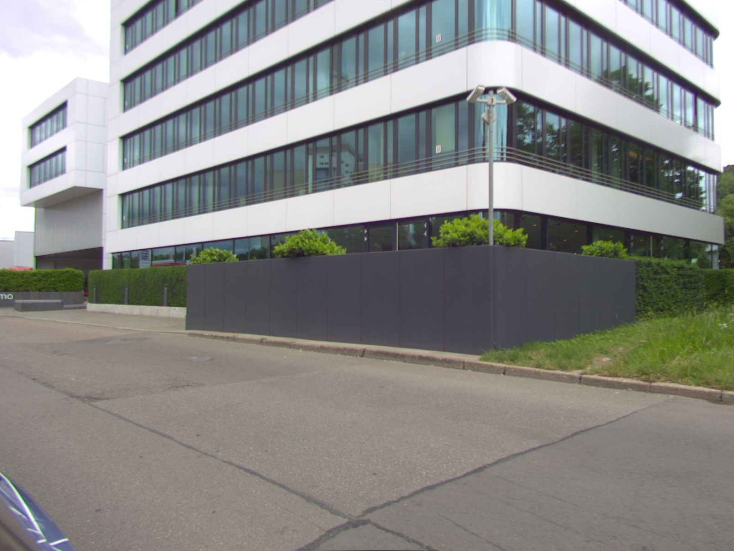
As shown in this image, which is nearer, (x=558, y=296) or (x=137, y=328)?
(x=558, y=296)

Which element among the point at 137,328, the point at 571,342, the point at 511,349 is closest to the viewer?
the point at 511,349

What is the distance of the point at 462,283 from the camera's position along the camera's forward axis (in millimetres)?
7966

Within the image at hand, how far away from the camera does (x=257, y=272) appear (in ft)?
38.5

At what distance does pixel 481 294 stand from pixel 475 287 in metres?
0.15

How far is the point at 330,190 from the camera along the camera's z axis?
682 inches

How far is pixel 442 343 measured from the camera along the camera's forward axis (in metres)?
8.21

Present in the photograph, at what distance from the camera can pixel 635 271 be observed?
36.4ft

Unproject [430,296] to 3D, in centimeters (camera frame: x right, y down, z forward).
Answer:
(118, 38, 840)

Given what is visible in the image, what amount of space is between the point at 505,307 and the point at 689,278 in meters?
9.89

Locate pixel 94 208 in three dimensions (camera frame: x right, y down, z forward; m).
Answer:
(-20.95, -5.02, 36.13)

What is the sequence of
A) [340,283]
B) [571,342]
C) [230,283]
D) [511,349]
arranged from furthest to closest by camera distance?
[230,283] → [340,283] → [571,342] → [511,349]

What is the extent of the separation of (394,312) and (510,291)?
89.7 inches

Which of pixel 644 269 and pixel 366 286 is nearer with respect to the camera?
pixel 366 286

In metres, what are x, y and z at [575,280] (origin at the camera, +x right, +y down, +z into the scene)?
(4.30, 0.11, 9.25)

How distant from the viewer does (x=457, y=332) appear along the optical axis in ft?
26.3

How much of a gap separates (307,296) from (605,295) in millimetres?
6772

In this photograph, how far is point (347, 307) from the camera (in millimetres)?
9734

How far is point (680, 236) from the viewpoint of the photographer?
764 inches

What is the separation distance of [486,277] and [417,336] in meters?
1.75

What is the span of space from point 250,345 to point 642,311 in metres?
9.78

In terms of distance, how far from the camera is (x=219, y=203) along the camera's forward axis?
22.8 metres

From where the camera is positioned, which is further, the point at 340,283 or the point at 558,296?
the point at 340,283
